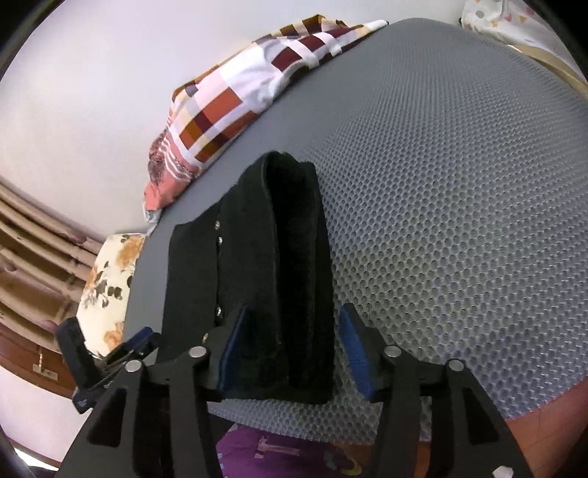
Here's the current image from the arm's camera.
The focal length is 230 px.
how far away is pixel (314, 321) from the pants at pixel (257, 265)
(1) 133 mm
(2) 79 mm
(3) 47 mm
3

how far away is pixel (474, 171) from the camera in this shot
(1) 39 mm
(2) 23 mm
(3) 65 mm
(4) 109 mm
4

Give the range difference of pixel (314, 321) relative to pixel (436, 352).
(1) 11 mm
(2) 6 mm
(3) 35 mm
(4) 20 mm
3

